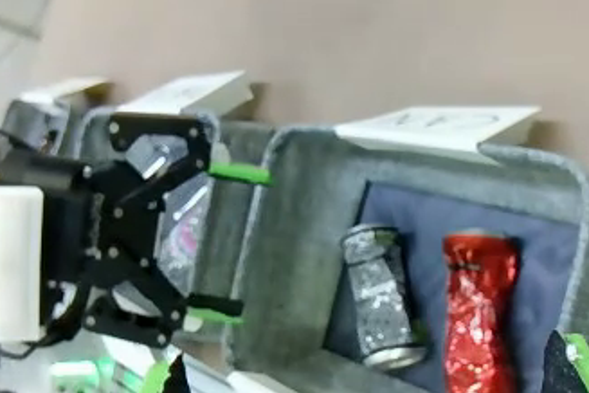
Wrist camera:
If the red can at column 481, row 260 and the dark can at column 373, row 260 swapped places, on which side of the red can at column 481, row 260 would the dark can at column 373, row 260 then be in the image, right or left? right
Would turning the camera right swing it away from or toward the red can at column 481, row 260? toward
